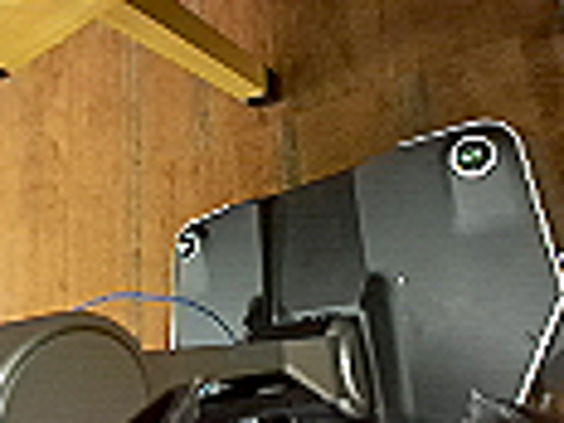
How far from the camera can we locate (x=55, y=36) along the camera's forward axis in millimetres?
540

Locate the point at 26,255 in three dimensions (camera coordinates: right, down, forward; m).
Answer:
(-1.098, 0.189, 1.862)

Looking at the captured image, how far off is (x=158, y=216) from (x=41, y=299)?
771 mm

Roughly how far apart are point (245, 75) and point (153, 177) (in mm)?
559

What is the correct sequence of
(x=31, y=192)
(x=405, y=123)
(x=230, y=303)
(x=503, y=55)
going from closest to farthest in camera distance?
(x=230, y=303) → (x=503, y=55) → (x=405, y=123) → (x=31, y=192)

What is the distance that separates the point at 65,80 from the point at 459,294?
6.213 feet

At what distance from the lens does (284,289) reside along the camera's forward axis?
2.398 ft

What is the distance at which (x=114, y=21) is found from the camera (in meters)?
0.780

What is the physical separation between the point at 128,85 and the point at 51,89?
2.032 feet

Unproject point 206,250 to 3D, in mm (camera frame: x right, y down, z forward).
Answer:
(-143, 74, 829)

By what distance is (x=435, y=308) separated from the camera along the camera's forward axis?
552 millimetres

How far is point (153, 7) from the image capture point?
0.802 meters

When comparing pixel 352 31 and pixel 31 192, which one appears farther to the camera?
pixel 31 192

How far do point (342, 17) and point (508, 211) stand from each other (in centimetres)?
71.2

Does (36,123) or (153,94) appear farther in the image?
(36,123)

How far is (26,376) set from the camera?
23.9cm

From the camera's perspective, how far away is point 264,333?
2.108ft

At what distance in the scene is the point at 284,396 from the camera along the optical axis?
0.470 meters

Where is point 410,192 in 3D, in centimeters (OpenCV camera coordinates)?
(17.7, -2.7, 61.1)

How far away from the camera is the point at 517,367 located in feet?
1.598

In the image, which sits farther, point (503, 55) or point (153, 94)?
point (153, 94)

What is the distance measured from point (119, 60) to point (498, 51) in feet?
4.350

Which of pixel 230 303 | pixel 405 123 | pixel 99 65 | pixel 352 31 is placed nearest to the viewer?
pixel 230 303
